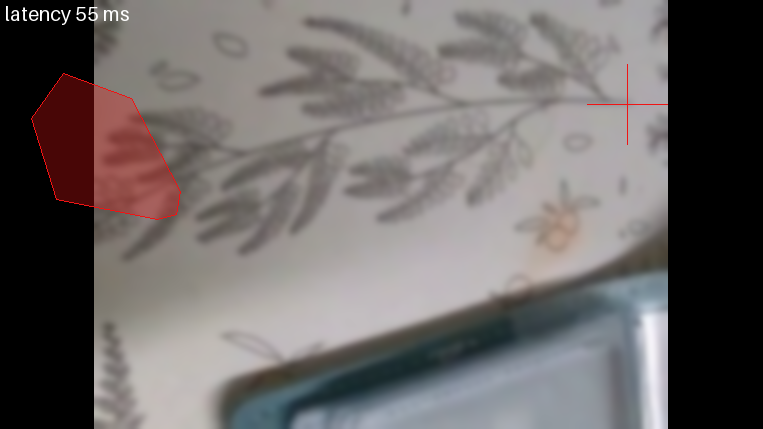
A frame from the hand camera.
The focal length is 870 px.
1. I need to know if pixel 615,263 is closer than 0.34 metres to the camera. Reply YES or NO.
YES.
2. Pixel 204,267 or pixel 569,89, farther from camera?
Pixel 569,89.
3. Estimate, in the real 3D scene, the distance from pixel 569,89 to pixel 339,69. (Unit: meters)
Approx. 0.048 metres.
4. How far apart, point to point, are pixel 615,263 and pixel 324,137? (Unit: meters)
Approx. 0.069 metres.
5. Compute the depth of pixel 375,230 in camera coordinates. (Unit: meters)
Approx. 0.154 metres.
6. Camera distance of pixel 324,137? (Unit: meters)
Approx. 0.148 metres.
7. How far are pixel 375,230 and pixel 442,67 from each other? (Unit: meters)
Approx. 0.031 metres.
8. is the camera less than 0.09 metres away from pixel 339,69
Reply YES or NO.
NO.
